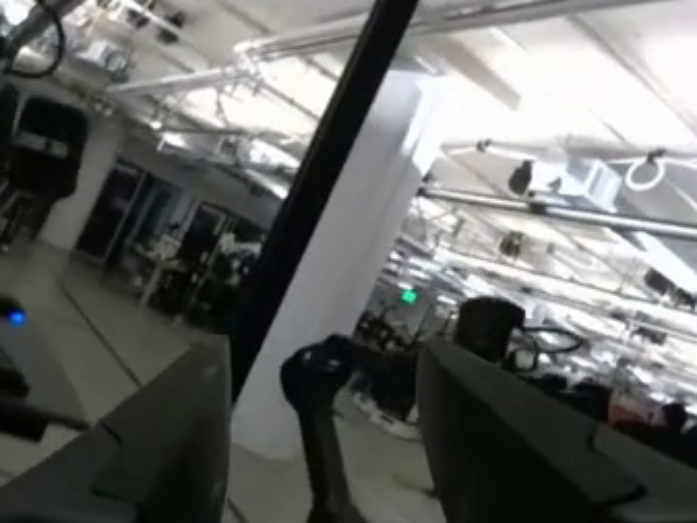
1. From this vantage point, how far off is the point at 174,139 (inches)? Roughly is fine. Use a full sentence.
The distance between the lens and the point at 174,139 is 200 in.
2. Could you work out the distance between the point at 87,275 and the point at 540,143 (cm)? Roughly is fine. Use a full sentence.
The direct distance between the point at 87,275 and the point at 540,143 works out to 337 cm.
